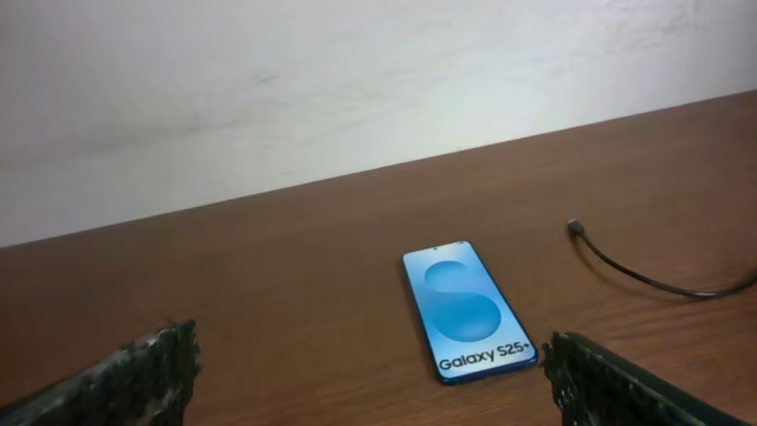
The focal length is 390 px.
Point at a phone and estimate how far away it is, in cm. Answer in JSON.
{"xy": [479, 342], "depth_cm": 29.5}
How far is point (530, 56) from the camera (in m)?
0.593
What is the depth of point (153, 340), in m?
0.080
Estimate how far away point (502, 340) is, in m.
0.293
